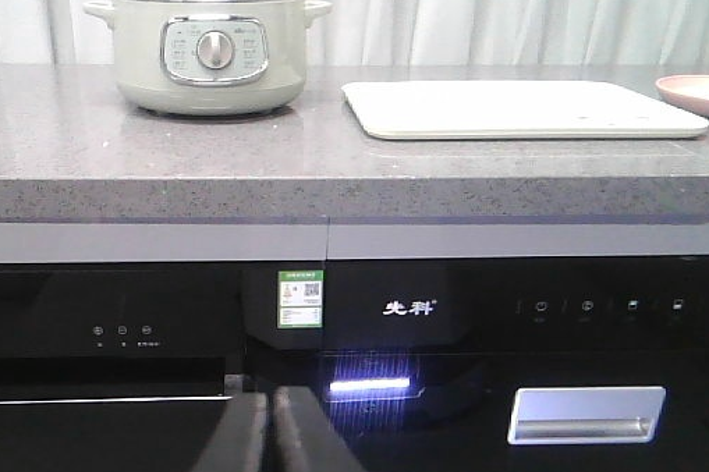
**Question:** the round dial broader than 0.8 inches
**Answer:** yes

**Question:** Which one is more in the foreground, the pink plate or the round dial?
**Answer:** the round dial

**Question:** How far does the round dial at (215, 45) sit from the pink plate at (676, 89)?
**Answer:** 24.4 inches

